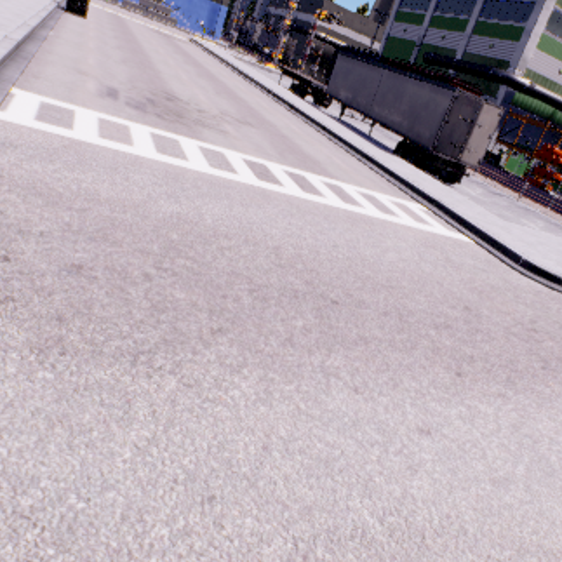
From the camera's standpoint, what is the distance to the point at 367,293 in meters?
7.93

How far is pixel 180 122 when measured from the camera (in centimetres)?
1528

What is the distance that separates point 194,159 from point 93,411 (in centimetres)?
863

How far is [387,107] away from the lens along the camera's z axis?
91.8 ft

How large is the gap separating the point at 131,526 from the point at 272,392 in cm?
185

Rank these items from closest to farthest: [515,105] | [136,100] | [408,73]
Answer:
[136,100]
[408,73]
[515,105]

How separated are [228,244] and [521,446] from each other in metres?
4.65

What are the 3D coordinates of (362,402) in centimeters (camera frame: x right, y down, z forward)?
(79, 115, 518)

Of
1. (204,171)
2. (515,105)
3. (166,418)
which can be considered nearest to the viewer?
(166,418)

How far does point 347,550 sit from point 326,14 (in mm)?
84742

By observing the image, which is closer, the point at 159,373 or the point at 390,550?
the point at 390,550

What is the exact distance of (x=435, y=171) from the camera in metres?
26.4

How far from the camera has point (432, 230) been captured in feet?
44.2

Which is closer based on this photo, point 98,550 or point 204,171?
point 98,550

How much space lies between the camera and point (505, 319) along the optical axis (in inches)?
348

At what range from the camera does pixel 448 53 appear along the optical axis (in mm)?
50613

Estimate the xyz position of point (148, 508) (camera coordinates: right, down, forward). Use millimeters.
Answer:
(-754, 1348, 3436)

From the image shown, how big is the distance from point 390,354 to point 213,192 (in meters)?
5.15

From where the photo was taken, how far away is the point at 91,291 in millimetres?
5629

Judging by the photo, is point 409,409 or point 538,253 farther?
point 538,253

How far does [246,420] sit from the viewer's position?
4.46 meters

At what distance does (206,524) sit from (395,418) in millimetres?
2256

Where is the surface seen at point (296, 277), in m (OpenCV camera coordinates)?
(0.26, -0.05, 7.63)
